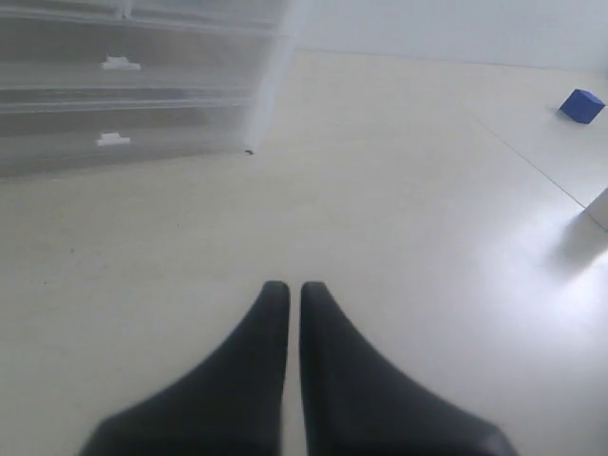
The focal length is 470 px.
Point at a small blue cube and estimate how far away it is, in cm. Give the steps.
Location: (583, 106)
Edge pixels: (570, 96), (595, 117)
Span in pixels = √((595 - 570)² + (117 - 96)²) = 33 px
True span ≈ 7.6 cm
Depth = focal length × true span / span in pixels = 470 × 7.6 / 33 = 108.2 cm
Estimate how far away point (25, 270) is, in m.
0.326
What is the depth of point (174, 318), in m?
0.342
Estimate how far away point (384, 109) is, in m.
0.760
